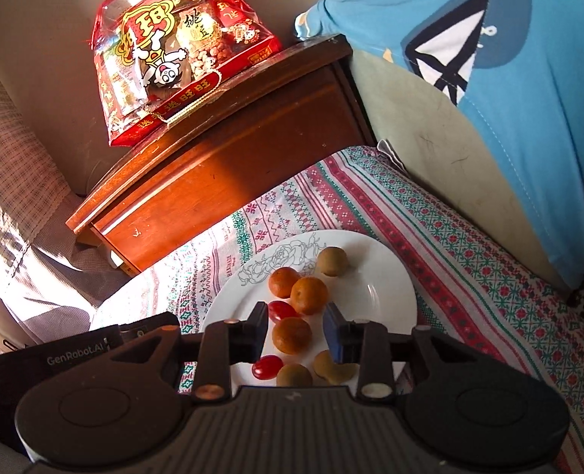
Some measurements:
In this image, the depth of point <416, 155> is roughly 277 millimeters.
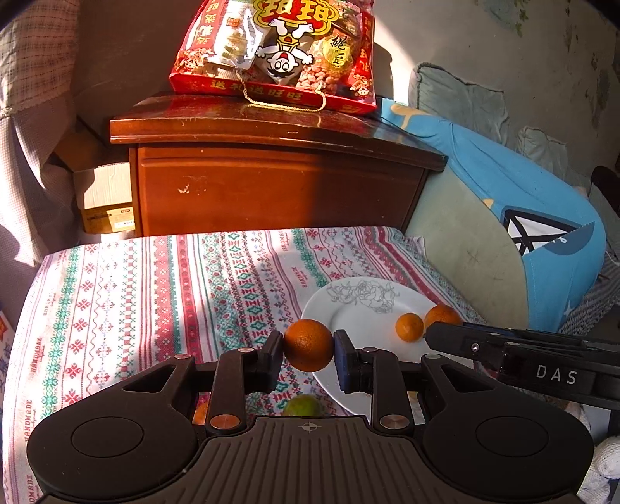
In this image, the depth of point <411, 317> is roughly 299 millimeters.
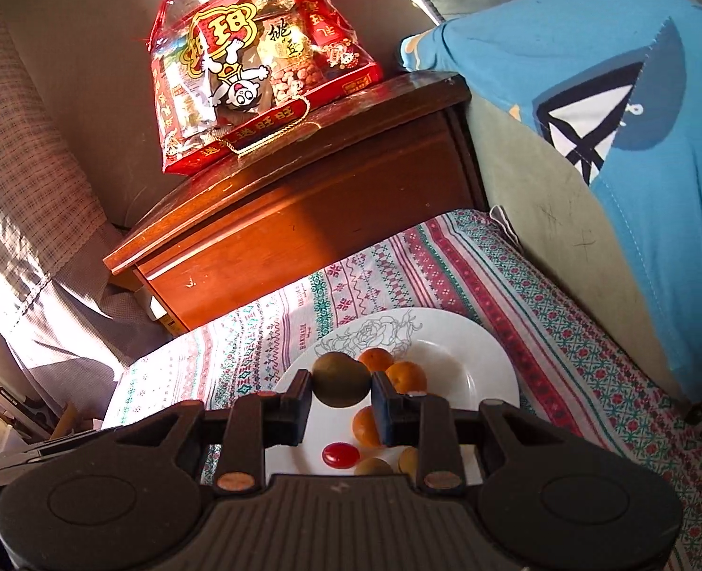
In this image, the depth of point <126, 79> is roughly 587 millimeters.
